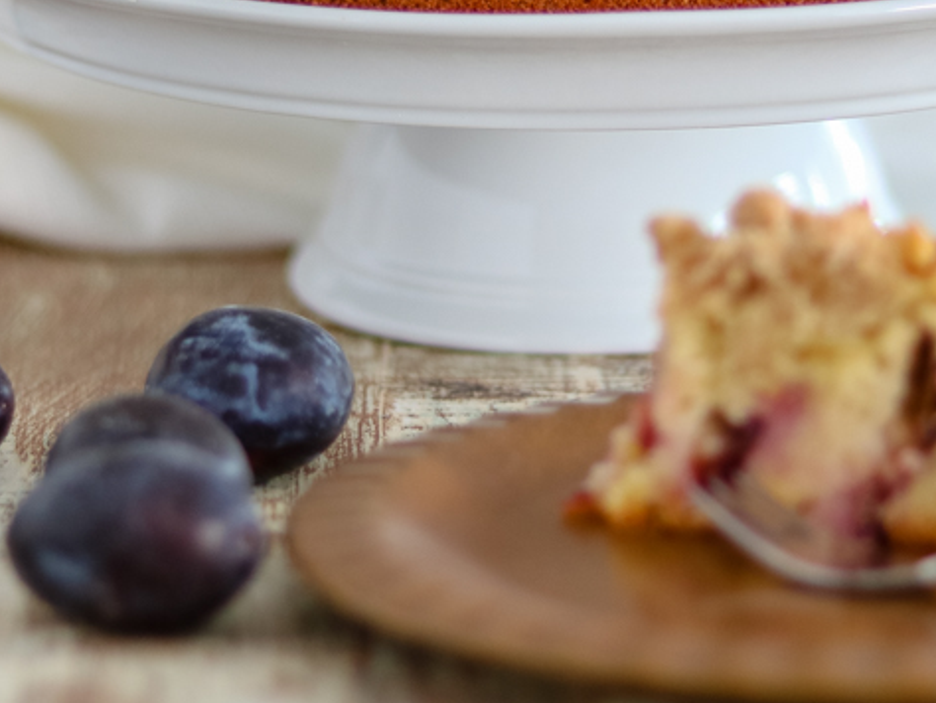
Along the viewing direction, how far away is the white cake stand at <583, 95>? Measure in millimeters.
649 mm
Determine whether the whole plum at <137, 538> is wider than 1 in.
yes
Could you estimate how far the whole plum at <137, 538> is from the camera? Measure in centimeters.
54.1 cm
